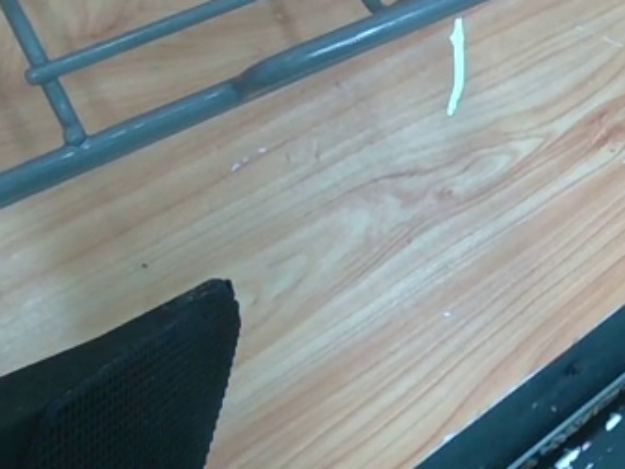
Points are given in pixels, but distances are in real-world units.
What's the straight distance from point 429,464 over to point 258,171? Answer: 117 mm
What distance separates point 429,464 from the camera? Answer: 280 mm
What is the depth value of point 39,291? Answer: 248 mm
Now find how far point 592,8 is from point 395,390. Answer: 157 mm
